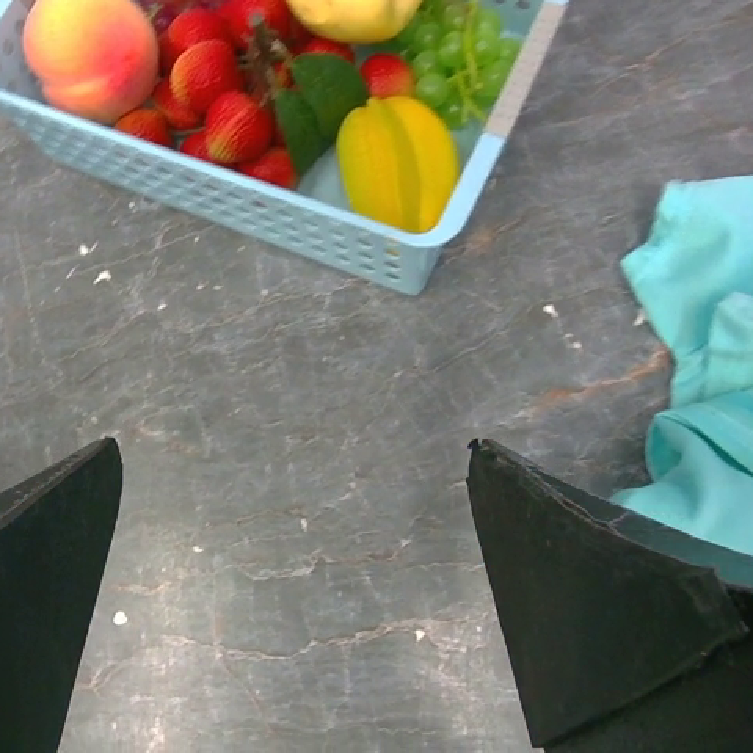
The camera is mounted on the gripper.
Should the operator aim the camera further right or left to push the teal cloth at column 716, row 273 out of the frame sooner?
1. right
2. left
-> 2
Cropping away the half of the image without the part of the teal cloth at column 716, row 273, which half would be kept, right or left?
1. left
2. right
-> 2
